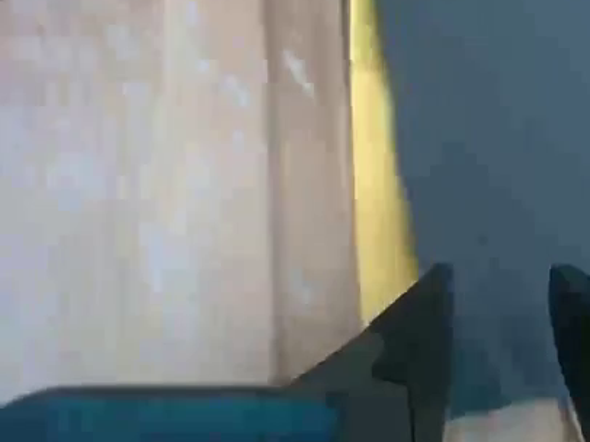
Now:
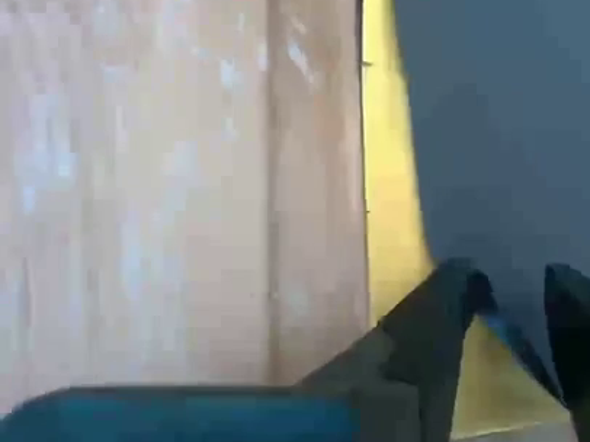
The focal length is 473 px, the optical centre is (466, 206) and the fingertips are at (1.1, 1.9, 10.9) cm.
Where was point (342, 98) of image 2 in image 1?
[333, 109]
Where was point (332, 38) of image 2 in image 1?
[325, 50]
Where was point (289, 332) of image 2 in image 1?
[293, 331]
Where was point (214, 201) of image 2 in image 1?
[223, 210]
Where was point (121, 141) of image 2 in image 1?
[139, 156]
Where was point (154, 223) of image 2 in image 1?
[172, 231]
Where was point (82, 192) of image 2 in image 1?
[107, 203]
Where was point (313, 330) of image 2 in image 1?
[316, 329]
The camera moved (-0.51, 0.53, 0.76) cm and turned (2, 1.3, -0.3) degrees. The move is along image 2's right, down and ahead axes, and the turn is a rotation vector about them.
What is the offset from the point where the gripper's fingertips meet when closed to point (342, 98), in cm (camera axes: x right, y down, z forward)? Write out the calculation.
Same point in image 1: (333, 109)
Lens distortion: small
With the camera's turn undone = (333, 109) rotated by (-2, -1.3, 0.3) degrees = (323, 125)
Shift in y = 125 - 98 = 27 px
Pixels from centre = 125 - 206 = -81 px
Depth = (focal length × move down - pixels from centre × move ahead) / shift = (473 × 0.53 - (-81) × 0.76) / 27 = (250.69 - (-61.56)) / 27 = 312.25 / 27 = 11.6 cm
Right of the camera = (x - centre x) × depth / focal length = (342 - 466) × 11.6 / 473 = -3.0 cm
Down from the camera = (y - centre y) × depth / focal length = (98 - 206) × 11.6 / 473 = -2.6 cm
Offset = (right, down, depth) - fingertips = (-3.0, -2.6, 11.6) - (1.1, 1.9, 10.9) = (-4.1, -4.5, 0.7) cm
Would the fingertips close on that exact spot? no
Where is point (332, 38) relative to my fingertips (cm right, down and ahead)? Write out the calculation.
Same point in image 1: (325, 50)
Lens distortion: small
With the camera's turn undone = (325, 50) rotated by (-2, -1.3, 0.3) degrees = (316, 66)
Shift in y = 66 - 38 = 28 px
Pixels from centre = 66 - 206 = -140 px
Depth = (focal length × move down - pixels from centre × move ahead) / shift = (473 × 0.53 - (-140) × 0.76) / 28 = (250.69 - (-106.4)) / 28 = 357.09 / 28 = 12.8 cm
Right of the camera = (x - centre x) × depth / focal length = (332 - 466) × 12.8 / 473 = -3.6 cm
Down from the camera = (y - centre y) × depth / focal length = (38 - 206) × 12.8 / 473 = -4.5 cm
Offset = (right, down, depth) - fingertips = (-3.6, -4.5, 12.8) - (1.1, 1.9, 10.9) = (-4.7, -6.4, 1.9) cm
Would the fingertips close on that exact spot? no
